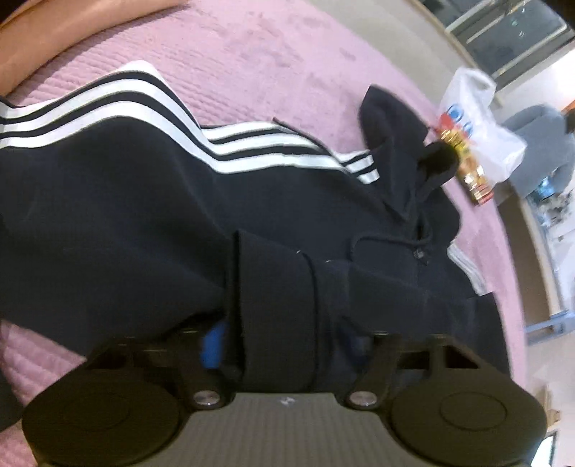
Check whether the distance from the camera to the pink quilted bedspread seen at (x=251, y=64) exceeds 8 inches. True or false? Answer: true
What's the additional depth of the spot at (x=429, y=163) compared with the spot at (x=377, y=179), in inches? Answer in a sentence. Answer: Along the viewing axis, the spot at (x=429, y=163) lies beyond the spot at (x=377, y=179) by 2.6 inches.
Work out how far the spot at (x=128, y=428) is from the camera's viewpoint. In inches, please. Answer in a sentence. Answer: Looking through the camera, the spot at (x=128, y=428) is about 1.7 inches away.
